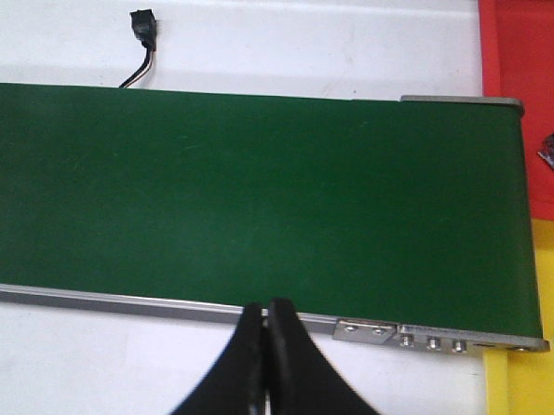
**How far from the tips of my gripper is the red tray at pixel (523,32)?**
41.6 cm away.

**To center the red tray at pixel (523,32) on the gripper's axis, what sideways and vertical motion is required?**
Shift 22.3 cm to the right and 7.7 cm up.

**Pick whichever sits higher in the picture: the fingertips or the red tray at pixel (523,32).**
In the picture, the red tray at pixel (523,32) appears higher than the fingertips.

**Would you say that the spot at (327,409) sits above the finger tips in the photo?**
No.

